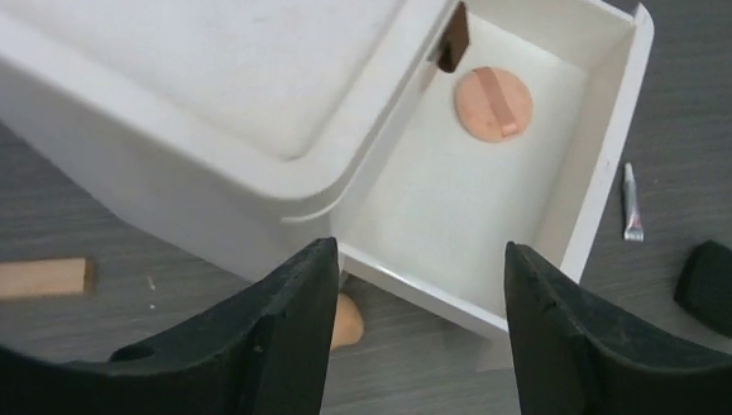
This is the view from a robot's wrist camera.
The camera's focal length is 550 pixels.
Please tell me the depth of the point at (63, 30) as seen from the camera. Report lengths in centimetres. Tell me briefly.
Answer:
Approximately 22.2 centimetres.
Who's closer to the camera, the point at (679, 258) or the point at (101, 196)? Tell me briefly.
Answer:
It looks like the point at (101, 196) is nearer.
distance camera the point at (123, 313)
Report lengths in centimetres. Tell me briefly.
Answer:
42.1 centimetres, roughly.
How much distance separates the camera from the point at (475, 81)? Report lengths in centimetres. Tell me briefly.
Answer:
The depth is 39.3 centimetres.
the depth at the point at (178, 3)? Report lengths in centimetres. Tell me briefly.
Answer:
23.0 centimetres or so.
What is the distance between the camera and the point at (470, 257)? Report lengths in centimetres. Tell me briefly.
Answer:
Estimated at 36.4 centimetres.
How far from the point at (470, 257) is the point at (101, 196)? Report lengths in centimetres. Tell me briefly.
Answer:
Roughly 24.8 centimetres in a straight line.
